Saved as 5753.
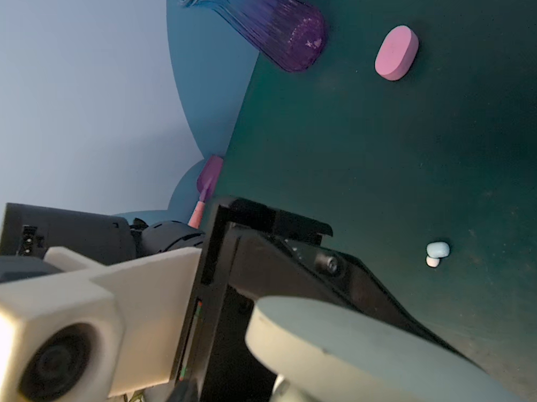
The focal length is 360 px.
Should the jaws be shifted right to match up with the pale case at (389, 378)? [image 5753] Yes.
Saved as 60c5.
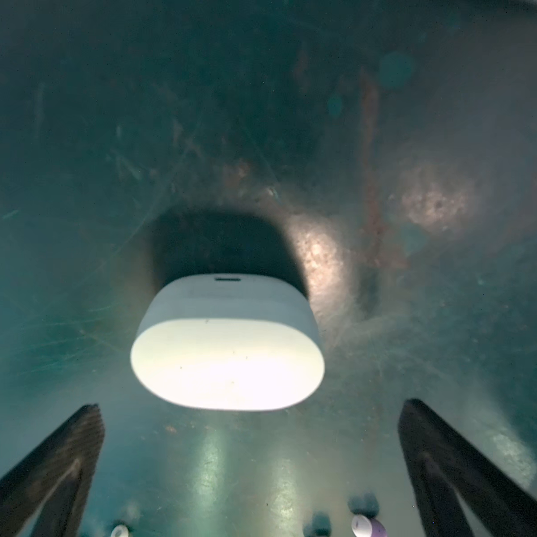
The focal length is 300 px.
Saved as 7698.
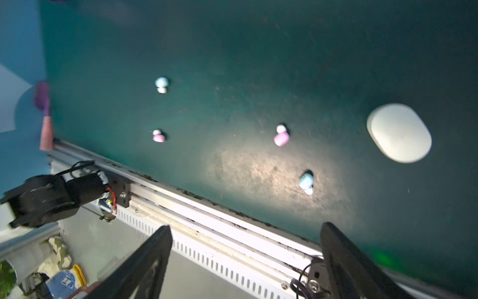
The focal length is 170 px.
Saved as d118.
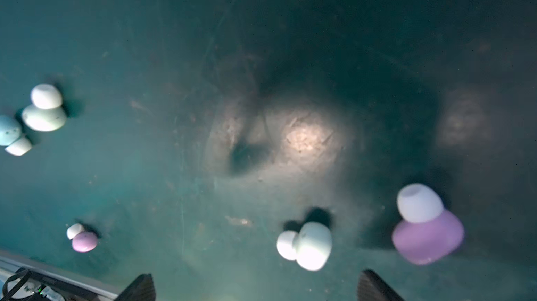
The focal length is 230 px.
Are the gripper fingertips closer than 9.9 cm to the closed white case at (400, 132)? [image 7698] No.
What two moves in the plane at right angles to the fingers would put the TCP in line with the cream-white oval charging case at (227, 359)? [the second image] Left by 0.4 cm; up by 2.1 cm.
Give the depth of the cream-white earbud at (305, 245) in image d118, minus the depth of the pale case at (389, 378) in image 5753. 3.6 cm.
